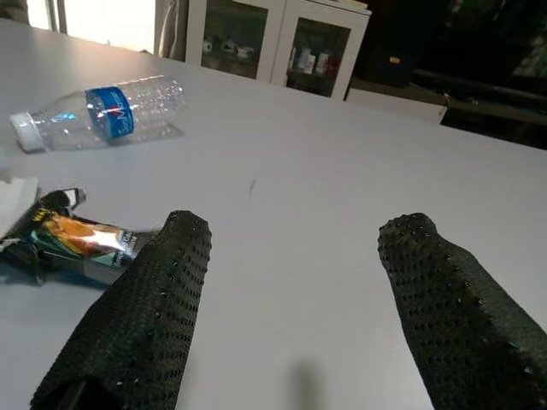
Need depth of the surface at <410, 250> from the camera. Give it in cm. Answer in a sentence.

The depth is 9 centimetres.

Need depth of the snack wrapper located at <78, 244> from the camera. Give it in cm. Answer in a sentence.

The depth is 17 centimetres.

Need depth of the surface at <78, 199> from the camera. Give it in cm. Answer in a sentence.

The depth is 21 centimetres.

Need depth of the surface at <107, 307> from the camera. Give it in cm. Answer in a sentence.

The depth is 6 centimetres.

Need depth of the surface at <10, 243> from the camera. Give it in cm. Answer in a sentence.

The depth is 17 centimetres.

